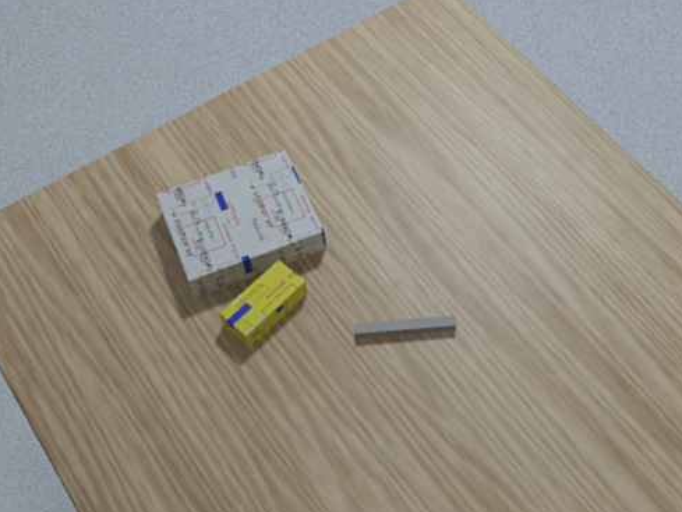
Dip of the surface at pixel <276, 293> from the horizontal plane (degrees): 1
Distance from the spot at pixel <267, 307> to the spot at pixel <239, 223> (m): 0.107
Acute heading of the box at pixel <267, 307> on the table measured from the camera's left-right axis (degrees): 47
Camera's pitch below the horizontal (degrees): 59
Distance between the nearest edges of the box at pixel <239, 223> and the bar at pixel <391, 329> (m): 0.107
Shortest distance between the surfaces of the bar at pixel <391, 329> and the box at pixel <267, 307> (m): 0.069
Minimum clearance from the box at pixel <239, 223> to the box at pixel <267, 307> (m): 0.008
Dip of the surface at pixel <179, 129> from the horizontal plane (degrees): 0
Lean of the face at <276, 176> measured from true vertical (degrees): 90
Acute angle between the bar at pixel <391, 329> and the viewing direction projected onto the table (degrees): 89
